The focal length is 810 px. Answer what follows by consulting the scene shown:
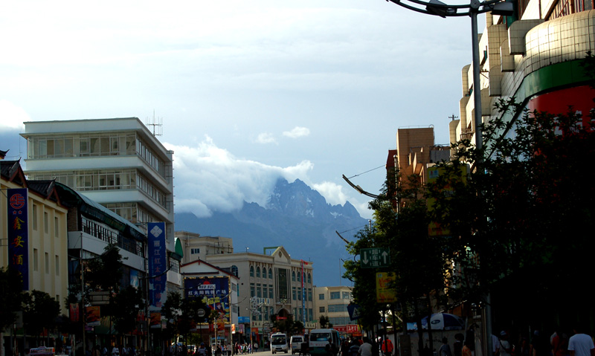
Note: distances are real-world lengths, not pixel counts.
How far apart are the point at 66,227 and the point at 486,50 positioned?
33749mm

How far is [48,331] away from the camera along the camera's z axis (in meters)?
52.2

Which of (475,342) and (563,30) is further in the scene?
(475,342)

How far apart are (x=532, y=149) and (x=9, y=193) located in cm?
3784

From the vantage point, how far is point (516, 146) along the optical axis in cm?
1778

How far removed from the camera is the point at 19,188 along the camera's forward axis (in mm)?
48656

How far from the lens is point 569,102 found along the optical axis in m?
25.8

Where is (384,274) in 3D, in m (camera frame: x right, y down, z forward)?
(4.01, 4.43, 37.09)

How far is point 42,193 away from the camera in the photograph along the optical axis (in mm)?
55594

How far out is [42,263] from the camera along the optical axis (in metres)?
54.1

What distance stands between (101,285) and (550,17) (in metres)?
32.8

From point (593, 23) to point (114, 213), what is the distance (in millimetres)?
54970

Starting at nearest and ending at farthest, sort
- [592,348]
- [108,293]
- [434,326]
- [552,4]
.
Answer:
[592,348]
[552,4]
[434,326]
[108,293]

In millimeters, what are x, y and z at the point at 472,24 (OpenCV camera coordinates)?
(4583, -4009, 21172)

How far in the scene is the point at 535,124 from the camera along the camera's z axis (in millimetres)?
17594

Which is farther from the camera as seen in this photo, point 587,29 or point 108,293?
point 108,293

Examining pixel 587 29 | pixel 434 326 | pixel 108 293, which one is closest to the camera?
pixel 587 29

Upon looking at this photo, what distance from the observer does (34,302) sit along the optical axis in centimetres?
4503

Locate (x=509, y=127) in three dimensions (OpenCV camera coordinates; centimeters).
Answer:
(501, -120, 1917)

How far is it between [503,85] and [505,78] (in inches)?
25.0

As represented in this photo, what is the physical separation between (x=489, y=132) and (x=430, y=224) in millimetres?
6794

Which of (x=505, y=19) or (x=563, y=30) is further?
(x=505, y=19)

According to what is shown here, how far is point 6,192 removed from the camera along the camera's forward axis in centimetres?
4806
